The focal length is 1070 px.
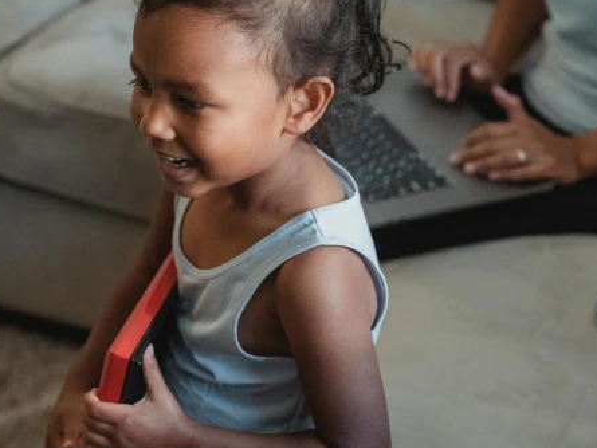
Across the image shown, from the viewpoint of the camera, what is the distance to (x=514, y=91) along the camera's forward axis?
1.42m

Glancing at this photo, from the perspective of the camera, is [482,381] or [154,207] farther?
[154,207]

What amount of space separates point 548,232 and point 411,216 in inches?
7.6

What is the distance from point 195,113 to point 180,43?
50 mm

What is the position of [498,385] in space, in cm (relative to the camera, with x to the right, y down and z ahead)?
(19, 15, 100)

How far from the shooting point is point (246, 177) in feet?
2.69

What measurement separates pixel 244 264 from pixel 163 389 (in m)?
0.11

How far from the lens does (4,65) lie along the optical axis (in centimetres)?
150

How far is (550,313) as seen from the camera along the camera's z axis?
1.09 metres

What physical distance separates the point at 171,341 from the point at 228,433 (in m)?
0.14

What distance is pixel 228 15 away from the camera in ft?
2.42

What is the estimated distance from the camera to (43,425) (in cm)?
149

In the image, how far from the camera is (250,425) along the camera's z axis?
35.3 inches

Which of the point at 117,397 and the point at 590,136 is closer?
the point at 117,397

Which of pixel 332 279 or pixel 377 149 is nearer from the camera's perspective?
pixel 332 279

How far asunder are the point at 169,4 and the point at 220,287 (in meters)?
0.23

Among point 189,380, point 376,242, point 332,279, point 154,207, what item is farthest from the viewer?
point 154,207

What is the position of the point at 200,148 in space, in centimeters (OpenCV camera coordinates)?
(-7, -5, 77)

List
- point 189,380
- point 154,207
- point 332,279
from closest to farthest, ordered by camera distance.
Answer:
point 332,279 < point 189,380 < point 154,207

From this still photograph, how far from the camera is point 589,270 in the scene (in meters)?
1.14

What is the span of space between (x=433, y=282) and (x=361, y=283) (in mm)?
337

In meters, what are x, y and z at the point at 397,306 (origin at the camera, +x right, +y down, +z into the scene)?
(0.10, 0.08, 1.10)

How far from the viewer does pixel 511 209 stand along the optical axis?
1204 mm
